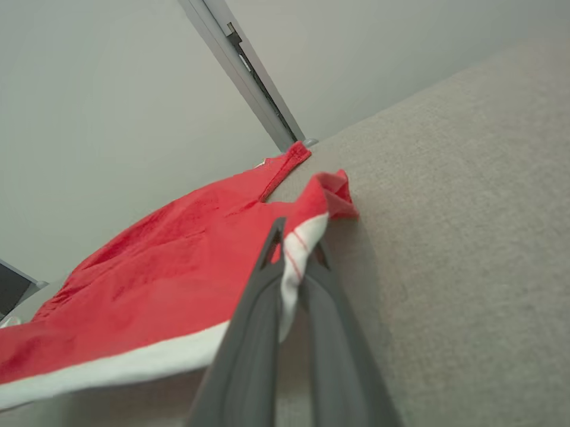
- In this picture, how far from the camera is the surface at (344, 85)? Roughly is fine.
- around 21in
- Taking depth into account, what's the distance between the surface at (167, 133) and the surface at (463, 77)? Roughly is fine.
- around 22in
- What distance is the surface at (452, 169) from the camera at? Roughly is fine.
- around 7in
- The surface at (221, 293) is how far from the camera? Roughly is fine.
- around 7in
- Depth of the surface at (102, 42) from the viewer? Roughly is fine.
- around 20in
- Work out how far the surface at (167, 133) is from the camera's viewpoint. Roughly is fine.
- around 25in
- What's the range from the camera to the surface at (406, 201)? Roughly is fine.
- around 7in
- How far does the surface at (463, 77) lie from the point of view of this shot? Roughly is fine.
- around 10in
